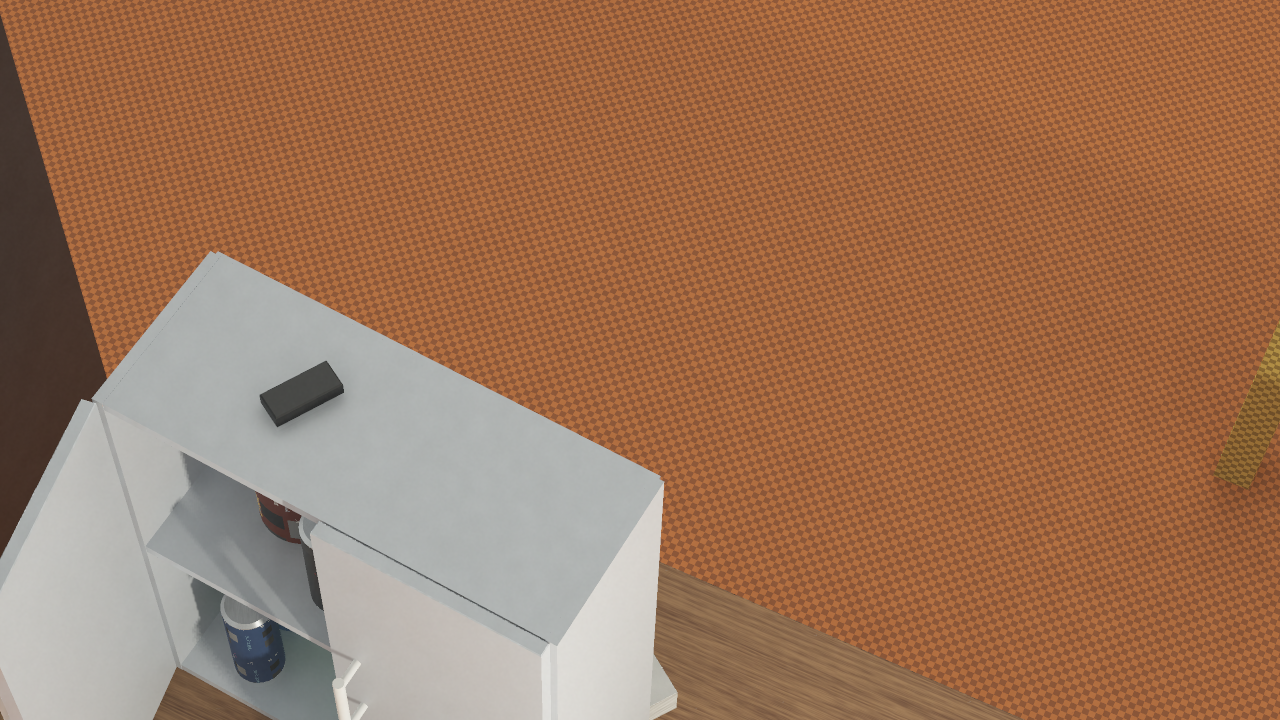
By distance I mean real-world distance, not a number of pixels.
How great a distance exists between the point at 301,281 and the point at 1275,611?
5.023ft

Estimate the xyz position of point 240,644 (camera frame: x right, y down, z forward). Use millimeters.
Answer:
(-402, 286, 2578)

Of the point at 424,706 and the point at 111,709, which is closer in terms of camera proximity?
the point at 424,706

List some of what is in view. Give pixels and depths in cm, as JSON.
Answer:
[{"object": "can", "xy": [252, 642], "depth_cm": 257.2}]

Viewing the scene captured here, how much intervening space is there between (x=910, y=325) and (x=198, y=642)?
61.17 inches

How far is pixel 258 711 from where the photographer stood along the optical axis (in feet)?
8.700

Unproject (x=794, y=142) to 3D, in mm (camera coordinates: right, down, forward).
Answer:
(247, -348, 4095)

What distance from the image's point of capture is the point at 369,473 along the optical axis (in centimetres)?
218.8

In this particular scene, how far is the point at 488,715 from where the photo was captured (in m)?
2.268

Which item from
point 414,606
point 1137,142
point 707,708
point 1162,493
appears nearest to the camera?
point 414,606

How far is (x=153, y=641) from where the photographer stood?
257.0 cm

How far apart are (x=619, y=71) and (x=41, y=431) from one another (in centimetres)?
149.4

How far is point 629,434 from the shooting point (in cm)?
380.3

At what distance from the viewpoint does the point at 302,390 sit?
7.258 ft

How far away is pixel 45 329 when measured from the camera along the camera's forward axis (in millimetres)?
2843

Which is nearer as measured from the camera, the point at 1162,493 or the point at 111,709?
the point at 111,709

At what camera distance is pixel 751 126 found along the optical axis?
4.110 metres

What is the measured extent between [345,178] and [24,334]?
1.282 meters
